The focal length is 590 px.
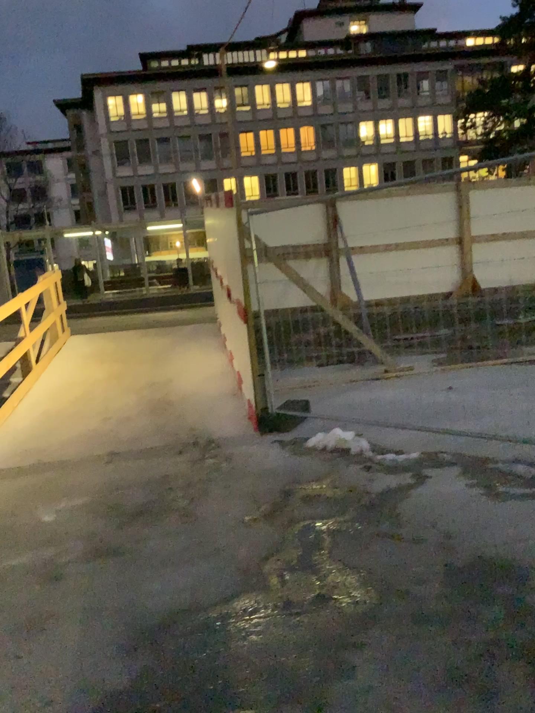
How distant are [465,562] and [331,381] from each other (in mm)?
2340

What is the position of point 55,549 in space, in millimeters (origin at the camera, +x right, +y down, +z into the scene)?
(-1207, 1147, 3383)

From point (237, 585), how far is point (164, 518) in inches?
38.9

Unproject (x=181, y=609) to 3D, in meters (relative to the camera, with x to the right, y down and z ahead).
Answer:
(-0.38, 1.18, 2.66)

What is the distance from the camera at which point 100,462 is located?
4852 mm

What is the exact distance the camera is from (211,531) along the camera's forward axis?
11.2 feet

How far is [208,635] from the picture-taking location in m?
2.46

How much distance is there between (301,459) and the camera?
4.49 m

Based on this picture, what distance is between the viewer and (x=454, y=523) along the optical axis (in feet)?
10.5

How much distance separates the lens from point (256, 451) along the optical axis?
4.75 m

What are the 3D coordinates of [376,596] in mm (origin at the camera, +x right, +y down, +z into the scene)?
(484, 1090, 2598)

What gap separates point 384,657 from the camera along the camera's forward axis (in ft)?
7.23

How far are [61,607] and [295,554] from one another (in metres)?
1.16

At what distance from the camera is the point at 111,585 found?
2916mm

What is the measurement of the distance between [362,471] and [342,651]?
1.93 meters

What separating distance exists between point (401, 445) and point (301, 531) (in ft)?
4.88

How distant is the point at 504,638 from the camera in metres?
2.22
